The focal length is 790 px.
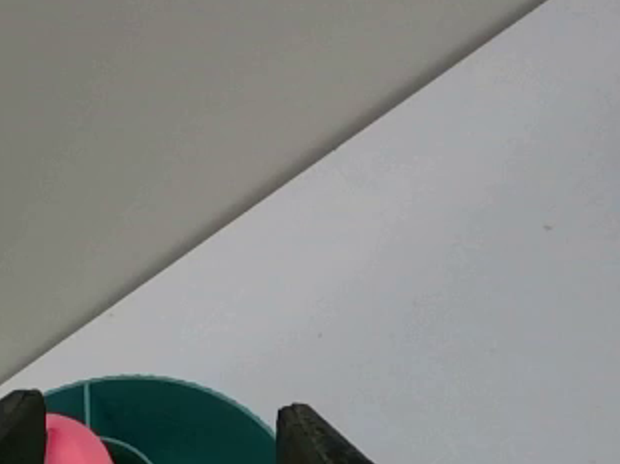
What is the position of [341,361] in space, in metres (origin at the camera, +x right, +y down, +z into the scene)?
(0.015, 0.066, 0.407)

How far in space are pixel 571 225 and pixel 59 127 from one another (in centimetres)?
28.5

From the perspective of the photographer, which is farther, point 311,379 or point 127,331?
point 127,331

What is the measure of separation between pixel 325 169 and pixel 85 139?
18.5 cm

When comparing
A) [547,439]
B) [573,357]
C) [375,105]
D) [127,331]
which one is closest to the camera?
[547,439]

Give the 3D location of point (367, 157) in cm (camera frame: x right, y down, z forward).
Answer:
(3.5, -4.7, 53.1)

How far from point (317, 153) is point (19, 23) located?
0.238 metres

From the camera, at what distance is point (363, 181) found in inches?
20.23

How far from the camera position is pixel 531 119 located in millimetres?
545

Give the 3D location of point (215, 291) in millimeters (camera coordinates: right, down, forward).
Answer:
(-55, 34, 451)

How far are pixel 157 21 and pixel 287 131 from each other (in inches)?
5.16

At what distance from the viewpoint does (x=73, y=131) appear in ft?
1.239

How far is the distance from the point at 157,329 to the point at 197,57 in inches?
5.79

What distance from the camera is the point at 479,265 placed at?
0.450 meters

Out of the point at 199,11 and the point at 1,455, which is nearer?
the point at 1,455

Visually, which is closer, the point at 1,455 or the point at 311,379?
the point at 1,455

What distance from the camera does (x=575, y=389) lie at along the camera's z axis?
383mm

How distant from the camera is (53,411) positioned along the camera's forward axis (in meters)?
0.285

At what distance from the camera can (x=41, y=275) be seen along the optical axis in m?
0.400

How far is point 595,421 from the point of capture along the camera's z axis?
0.369 meters

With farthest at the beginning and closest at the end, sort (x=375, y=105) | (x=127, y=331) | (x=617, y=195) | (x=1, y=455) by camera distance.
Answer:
(x=375, y=105), (x=617, y=195), (x=127, y=331), (x=1, y=455)

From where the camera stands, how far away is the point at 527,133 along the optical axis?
21.06 inches

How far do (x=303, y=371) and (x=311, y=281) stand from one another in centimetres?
6.5
